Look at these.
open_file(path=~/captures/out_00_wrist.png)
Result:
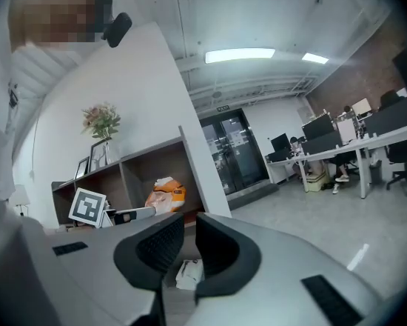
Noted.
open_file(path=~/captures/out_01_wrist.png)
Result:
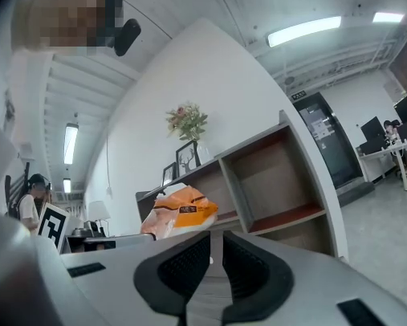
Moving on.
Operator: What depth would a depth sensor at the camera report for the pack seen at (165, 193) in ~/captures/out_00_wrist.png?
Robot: About 0.30 m
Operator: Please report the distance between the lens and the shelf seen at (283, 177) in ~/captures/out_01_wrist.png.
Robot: About 0.41 m
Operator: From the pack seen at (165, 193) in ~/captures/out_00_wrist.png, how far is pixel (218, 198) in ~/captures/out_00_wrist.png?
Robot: About 0.26 m
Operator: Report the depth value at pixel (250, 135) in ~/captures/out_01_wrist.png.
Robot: About 0.50 m
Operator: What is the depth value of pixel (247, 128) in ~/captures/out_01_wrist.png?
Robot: About 0.51 m
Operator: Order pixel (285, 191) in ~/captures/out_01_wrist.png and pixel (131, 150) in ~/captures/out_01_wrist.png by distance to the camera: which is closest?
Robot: Pixel (285, 191) in ~/captures/out_01_wrist.png
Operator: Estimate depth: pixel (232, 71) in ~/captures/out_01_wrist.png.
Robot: About 0.59 m
